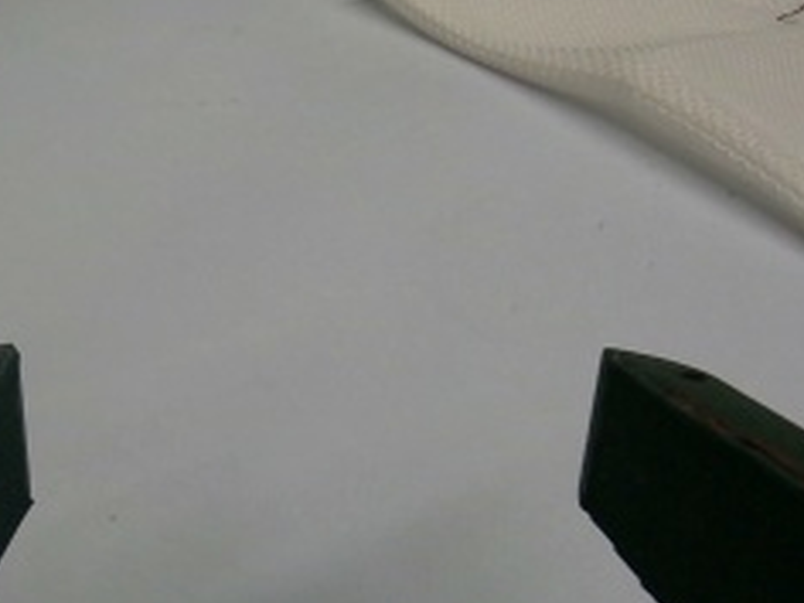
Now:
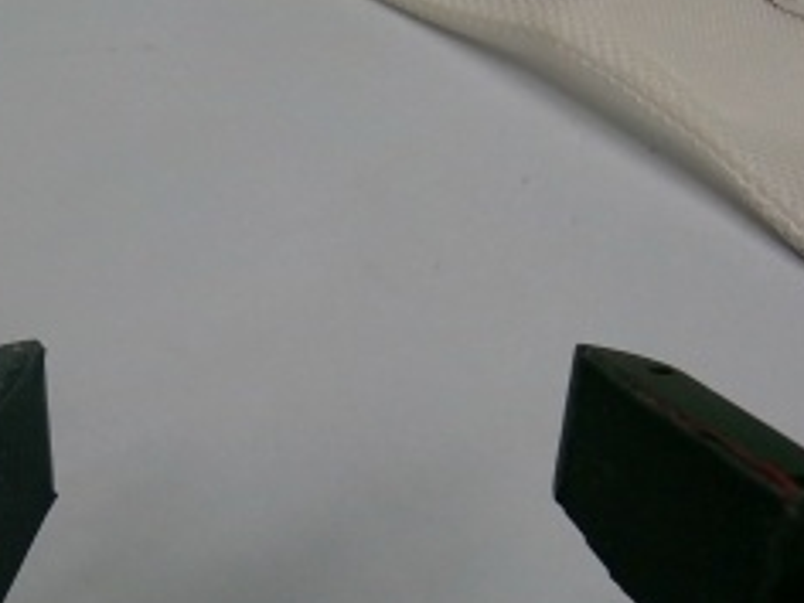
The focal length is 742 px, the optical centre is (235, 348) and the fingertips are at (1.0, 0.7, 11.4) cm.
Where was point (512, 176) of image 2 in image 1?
[588, 221]
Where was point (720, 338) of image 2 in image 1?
out of view
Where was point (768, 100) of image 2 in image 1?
out of view
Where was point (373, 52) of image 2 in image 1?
[448, 103]
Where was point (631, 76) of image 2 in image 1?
[709, 123]
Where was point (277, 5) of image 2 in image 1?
[354, 58]
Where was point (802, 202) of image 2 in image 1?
out of view
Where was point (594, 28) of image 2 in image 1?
[670, 77]
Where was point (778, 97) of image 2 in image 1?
out of view
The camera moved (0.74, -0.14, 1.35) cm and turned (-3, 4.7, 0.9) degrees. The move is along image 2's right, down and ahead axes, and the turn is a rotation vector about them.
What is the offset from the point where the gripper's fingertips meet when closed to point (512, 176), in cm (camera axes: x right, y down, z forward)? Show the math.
Same point in image 1: (588, 221)
Lens distortion: small
Without the rotation = (588, 221) rotated by (3, -4.7, -0.9) degrees = (517, 181)
Disparity in x = 517 - 512 = 5 px, too small to triangulate
Depth ≈ 24.0 cm
Right of the camera = (x - centre x) * depth / focal length = (512 - 235) * 24.0 / 742 = 9.0 cm
Down from the camera = (y - centre y) * depth / focal length = (176 - 348) * 24.0 / 742 = -5.6 cm
Offset = (right, down, depth) - fingertips = (9.0, -5.6, 24.0) - (1.0, 0.7, 11.4) = (8.0, -6.3, 12.6) cm
Between the fingers? no
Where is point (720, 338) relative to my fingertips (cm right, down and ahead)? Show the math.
Same point in image 1: out of view, so can't triangulate
Depth ≈ 19.7 cm
Right of the camera = (x - centre x) * depth / focal length = (720 - 235) * 19.7 / 742 = 12.9 cm
Down from the camera = (y - centre y) * depth / focal length = (338 - 348) * 19.7 / 742 = -0.3 cm
Offset = (right, down, depth) - fingertips = (12.9, -0.3, 19.7) - (1.0, 0.7, 11.4) = (11.9, -1.0, 8.3) cm
Between the fingers? no
